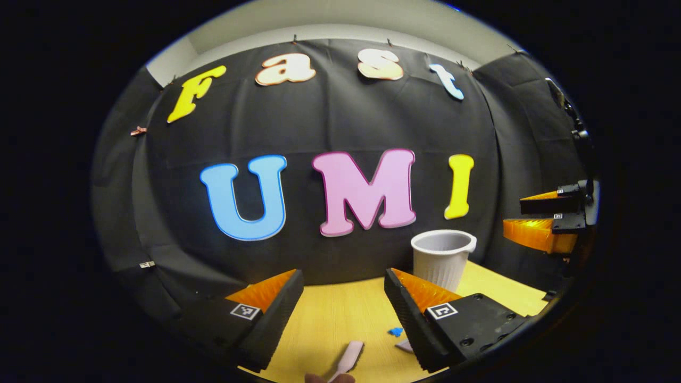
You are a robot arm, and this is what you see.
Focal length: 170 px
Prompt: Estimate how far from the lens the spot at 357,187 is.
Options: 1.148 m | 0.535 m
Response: 0.535 m

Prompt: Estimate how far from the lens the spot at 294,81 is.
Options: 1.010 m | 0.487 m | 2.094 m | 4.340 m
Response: 0.487 m

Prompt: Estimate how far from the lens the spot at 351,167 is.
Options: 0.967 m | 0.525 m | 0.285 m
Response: 0.525 m

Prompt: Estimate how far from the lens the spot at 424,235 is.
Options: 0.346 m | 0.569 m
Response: 0.569 m

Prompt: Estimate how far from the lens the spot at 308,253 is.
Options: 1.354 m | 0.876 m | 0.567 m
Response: 0.567 m

